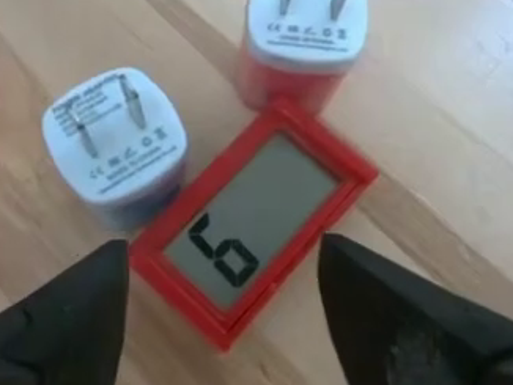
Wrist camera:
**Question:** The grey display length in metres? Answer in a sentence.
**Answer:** The maximum extent of the grey display is roughly 0.045 m.

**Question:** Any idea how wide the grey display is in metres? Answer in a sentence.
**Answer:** Measured across, the grey display comes to 0.021 m.

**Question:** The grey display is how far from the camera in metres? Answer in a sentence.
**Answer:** The grey display lies at roughly 0.129 m from the camera.

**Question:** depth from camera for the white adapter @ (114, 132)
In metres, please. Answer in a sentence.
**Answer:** The picture puts the white adapter @ (114, 132) at a depth of 0.117 m.

